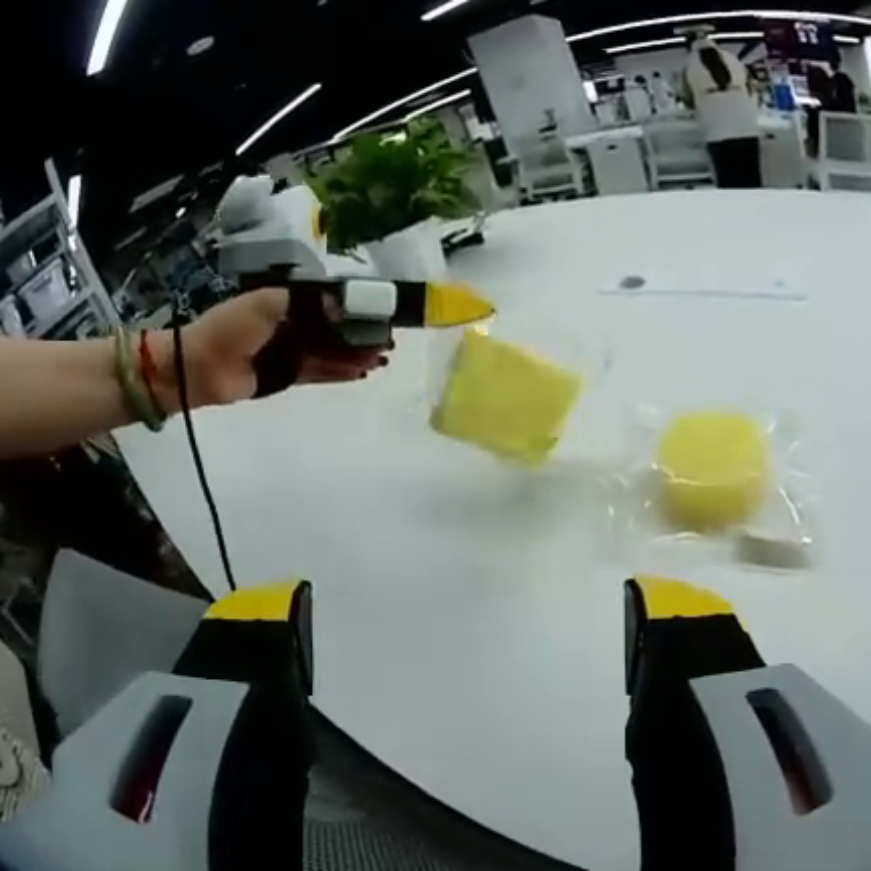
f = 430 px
The square yellow block @ (507, 404) is approximately 0.083 metres in width.
From the lens, the square yellow block @ (507, 404) is about 0.276 metres away.
In the comparison between the potted green plant @ (386, 192) and the round yellow block @ (712, 456), the closer to the camera is the round yellow block.
